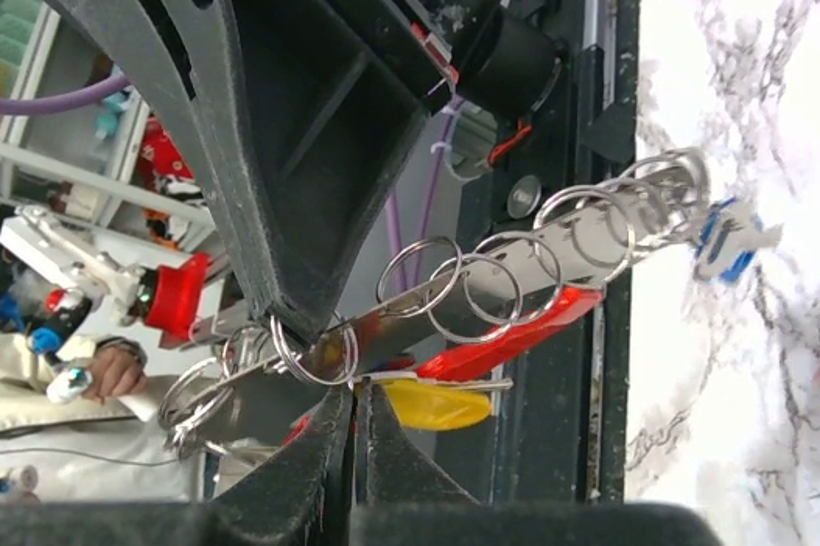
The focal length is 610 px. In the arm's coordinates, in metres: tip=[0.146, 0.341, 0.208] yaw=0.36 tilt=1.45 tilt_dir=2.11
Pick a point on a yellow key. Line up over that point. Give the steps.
Yellow key: at (424, 406)
Where the gripper would land: (762, 485)
Error right in the picture ≈ 0.013 m (measured parallel to the ground, though from here the point appears left of the landing spot)
Error up in the picture ≈ -0.005 m (measured parallel to the ground, though from here the point appears above the landing spot)
Picture right, in the arm's axes = (cos(yaw), sin(yaw)) = (cos(0.36), sin(0.36)) = (0.936, 0.352)
Picture up, in the arm's axes = (-sin(yaw), cos(yaw)) = (-0.352, 0.936)
Move = error right * picture right + error up * picture up = 0.013 * (0.936, 0.352) + (-0.005) * (-0.352, 0.936) = (0.014, 0.000) m
Goal = tip + move = (0.146, 0.341) + (0.014, 0.000) = (0.160, 0.341) m
Distance to move = sqrt(0.014^2 + 0.000^2) = 0.014 m
Lined up already (within 0.02 m)? 0.014 < 0.02, so yes
